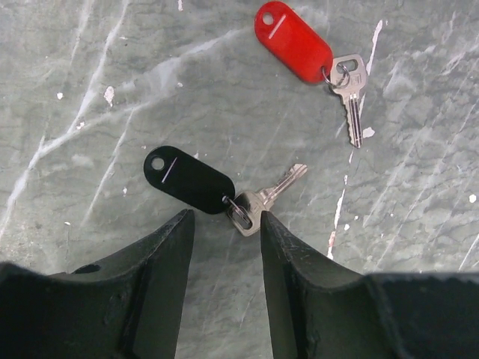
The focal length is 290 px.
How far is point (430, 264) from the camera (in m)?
0.216
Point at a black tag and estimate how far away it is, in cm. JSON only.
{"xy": [172, 171], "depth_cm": 14.5}
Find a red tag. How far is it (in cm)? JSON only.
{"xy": [283, 33], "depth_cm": 14.6}
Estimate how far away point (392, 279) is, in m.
0.034
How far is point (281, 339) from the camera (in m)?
0.070
